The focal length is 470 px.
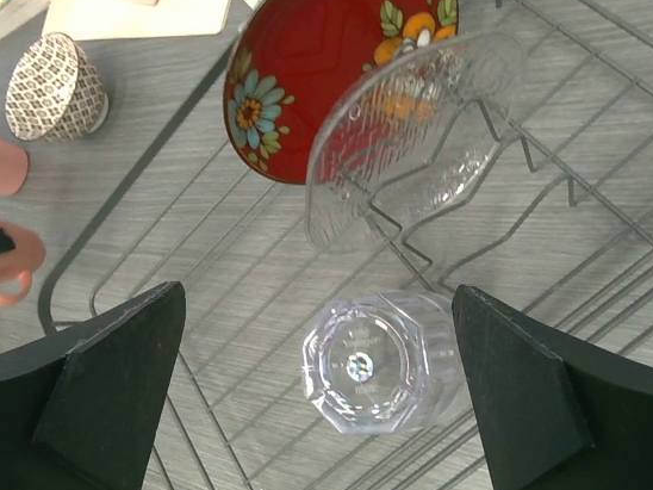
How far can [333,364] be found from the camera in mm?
225

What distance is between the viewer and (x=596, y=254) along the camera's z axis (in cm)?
24.2

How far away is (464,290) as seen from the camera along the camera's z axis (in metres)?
0.143

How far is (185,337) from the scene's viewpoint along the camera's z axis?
406mm

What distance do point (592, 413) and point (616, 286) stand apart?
235 millimetres

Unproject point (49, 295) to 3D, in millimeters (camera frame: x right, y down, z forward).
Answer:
(-196, 35, 327)

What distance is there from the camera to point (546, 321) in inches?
11.16

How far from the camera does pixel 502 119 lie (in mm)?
284

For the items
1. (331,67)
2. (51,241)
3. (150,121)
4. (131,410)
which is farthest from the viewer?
(51,241)

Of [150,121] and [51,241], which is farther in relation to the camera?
[51,241]

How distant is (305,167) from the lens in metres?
0.314

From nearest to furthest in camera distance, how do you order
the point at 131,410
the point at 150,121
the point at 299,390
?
the point at 131,410 → the point at 299,390 → the point at 150,121

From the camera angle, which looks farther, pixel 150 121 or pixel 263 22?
pixel 150 121

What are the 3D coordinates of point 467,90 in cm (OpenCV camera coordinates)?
(7.2, -7.9, 23.6)

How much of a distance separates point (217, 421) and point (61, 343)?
31.3 cm

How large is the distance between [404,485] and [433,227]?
0.564ft

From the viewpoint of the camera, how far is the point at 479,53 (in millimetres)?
219

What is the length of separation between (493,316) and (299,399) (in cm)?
25.9

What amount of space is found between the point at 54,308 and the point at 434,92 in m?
0.457

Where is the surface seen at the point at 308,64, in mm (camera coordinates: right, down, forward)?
(-11, -104, 267)

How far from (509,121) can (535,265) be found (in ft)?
0.308

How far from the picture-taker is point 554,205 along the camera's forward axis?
0.292 metres
